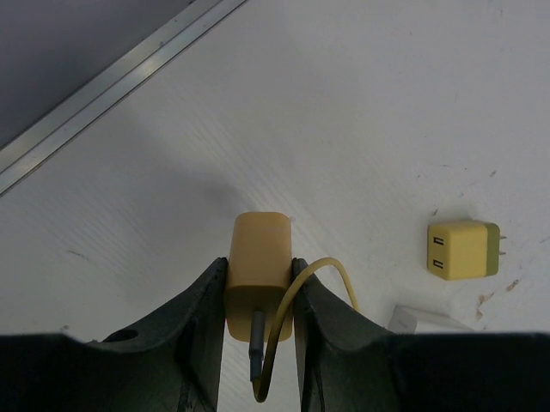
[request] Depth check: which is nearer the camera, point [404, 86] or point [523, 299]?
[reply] point [404, 86]
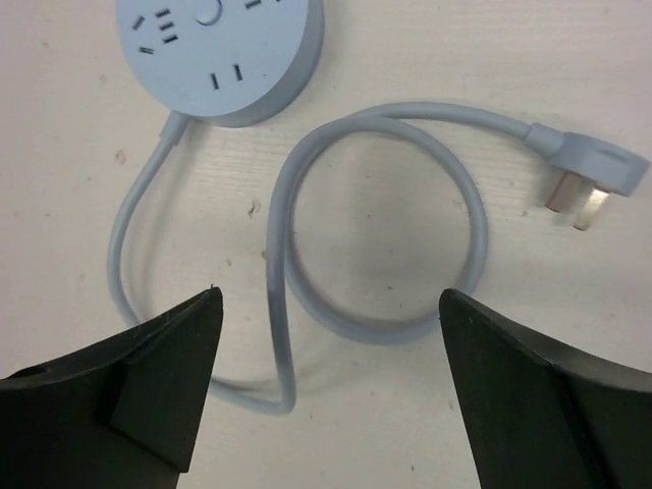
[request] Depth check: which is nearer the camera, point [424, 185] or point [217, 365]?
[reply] point [424, 185]
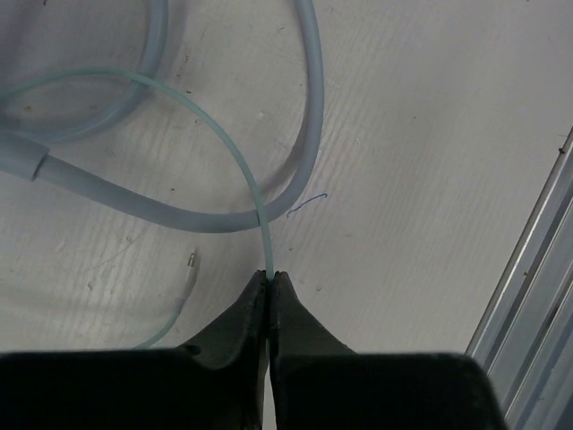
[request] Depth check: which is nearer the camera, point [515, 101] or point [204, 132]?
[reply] point [204, 132]
